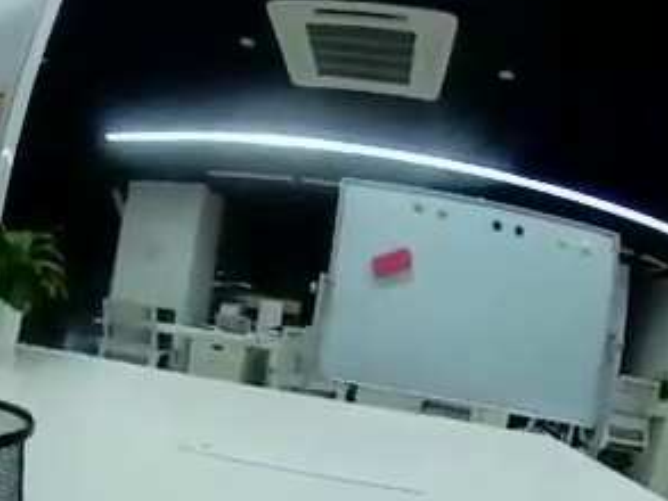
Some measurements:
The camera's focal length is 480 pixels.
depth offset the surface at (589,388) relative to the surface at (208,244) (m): -4.26
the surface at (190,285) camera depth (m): 5.15
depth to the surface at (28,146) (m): 3.96
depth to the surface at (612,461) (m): 3.20
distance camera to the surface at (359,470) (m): 0.54
